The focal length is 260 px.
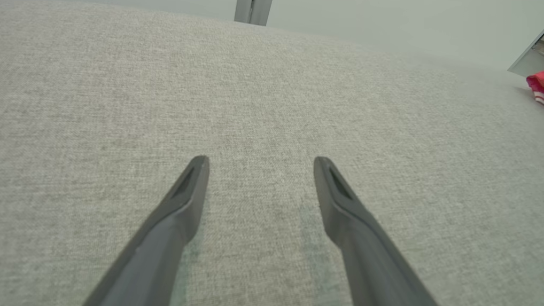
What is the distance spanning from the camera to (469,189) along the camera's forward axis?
0.16 metres

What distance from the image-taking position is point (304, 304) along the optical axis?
0.09 meters

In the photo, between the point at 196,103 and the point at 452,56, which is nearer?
the point at 196,103

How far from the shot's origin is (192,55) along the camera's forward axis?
18.8 cm

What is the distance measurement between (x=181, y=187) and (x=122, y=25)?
0.607 ft

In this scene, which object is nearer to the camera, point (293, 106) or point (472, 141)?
point (293, 106)

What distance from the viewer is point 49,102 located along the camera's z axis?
0.12 m

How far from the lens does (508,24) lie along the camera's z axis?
2.635ft

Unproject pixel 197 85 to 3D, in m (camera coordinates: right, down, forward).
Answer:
(-0.047, -0.044, 0.162)

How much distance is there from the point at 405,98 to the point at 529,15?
0.98 metres

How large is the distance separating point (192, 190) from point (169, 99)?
3.34 inches

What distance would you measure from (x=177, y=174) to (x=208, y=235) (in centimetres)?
3.2

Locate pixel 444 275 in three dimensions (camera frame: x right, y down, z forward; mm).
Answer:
(78, 55, 118)

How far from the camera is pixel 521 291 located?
4.88 inches

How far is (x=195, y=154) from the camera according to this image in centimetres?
12.4

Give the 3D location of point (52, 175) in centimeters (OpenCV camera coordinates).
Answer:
(-8.9, 0.9, 9.7)

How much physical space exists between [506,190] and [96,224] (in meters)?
0.23

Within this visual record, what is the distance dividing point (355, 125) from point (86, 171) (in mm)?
155

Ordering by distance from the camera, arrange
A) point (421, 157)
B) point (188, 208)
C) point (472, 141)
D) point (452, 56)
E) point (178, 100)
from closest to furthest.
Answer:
point (188, 208)
point (178, 100)
point (421, 157)
point (472, 141)
point (452, 56)

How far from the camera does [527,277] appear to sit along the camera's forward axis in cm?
13.0

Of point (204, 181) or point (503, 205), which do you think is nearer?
point (204, 181)

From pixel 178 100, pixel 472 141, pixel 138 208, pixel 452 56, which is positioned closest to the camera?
pixel 138 208

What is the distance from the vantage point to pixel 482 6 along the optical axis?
2.379 feet
